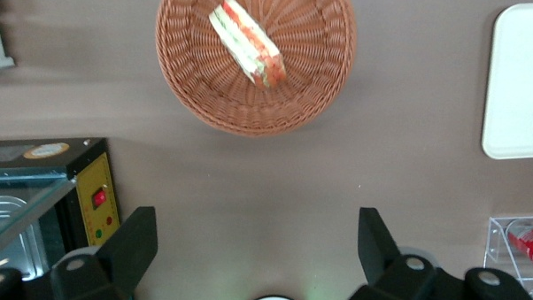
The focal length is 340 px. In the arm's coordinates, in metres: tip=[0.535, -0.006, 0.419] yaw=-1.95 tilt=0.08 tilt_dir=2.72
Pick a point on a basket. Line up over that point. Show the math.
Basket: pixel (195, 80)
Where the gripper would land: (276, 82)
Gap right in the picture ≈ -0.130 m
Gap up in the picture ≈ -0.006 m
Picture right, in the arm's axes = (cos(yaw), sin(yaw)) = (cos(-1.95), sin(-1.95)) = (-0.370, -0.929)
Picture up, in the arm's axes = (-sin(yaw), cos(yaw)) = (0.929, -0.370)
Move = gap right * picture right + gap up * picture up = -0.130 * (-0.370, -0.929) + (-0.006) * (0.929, -0.370) = (0.043, 0.123) m
New position = tip + move = (0.535, -0.006) + (0.043, 0.123) = (0.578, 0.117) m
Length of the move = sqrt(0.043^2 + 0.123^2) = 0.130 m
Already lined up (within 0.02 m)? 0.130 >= 0.02, so no
